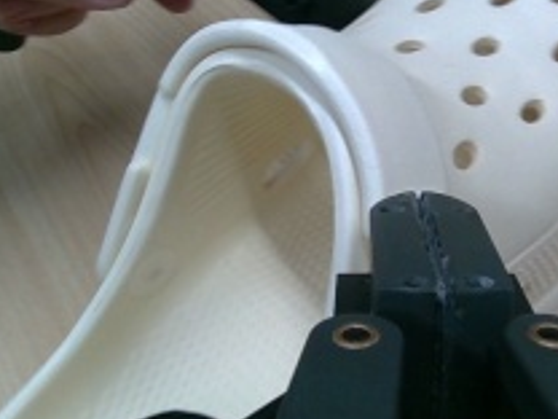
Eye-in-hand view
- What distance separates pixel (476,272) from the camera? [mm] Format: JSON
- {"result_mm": 80}
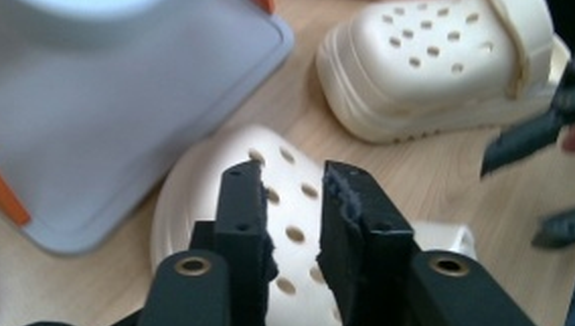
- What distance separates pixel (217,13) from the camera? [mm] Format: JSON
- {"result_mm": 330}
